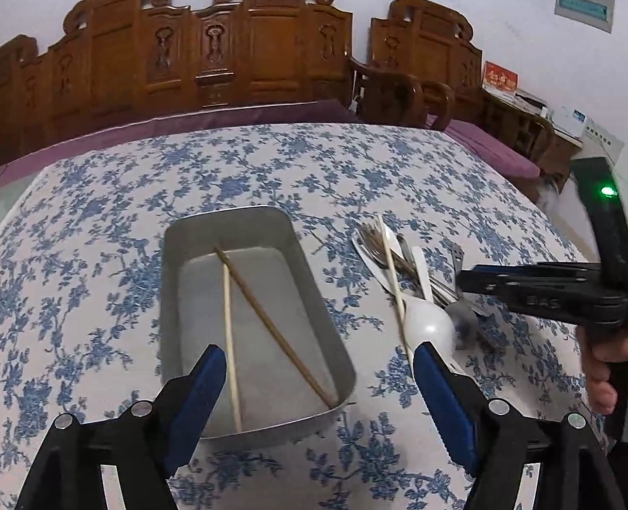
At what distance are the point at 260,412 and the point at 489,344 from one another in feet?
0.757

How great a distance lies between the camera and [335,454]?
0.589ft

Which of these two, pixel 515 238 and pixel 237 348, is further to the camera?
pixel 515 238

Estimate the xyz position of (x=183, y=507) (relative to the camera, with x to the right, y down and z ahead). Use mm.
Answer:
(-92, 171, 134)

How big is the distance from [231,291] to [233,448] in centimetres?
14.9

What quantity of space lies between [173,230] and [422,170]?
45.7 cm

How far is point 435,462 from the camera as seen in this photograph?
173 mm

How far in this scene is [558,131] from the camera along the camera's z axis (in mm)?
1124

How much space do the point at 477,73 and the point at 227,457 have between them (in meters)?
1.887

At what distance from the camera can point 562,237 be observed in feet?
1.447

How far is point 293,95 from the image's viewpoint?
3.808 ft

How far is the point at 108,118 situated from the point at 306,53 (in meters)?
0.894

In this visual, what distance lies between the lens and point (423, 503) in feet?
0.488

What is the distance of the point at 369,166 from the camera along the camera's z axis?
0.514m

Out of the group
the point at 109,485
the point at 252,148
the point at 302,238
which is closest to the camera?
the point at 109,485

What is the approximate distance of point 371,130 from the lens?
2.178 ft

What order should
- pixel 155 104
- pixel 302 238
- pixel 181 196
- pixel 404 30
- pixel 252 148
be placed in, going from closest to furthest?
pixel 302 238 → pixel 181 196 → pixel 252 148 → pixel 155 104 → pixel 404 30

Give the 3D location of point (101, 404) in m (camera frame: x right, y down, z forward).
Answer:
(-0.177, 0.120, 0.177)

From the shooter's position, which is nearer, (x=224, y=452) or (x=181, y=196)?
(x=224, y=452)

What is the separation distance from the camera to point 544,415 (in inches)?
7.68

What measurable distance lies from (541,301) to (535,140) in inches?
55.85

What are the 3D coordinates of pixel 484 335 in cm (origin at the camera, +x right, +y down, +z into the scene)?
(17.7, 8.1, 26.6)

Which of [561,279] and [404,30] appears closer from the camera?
[561,279]
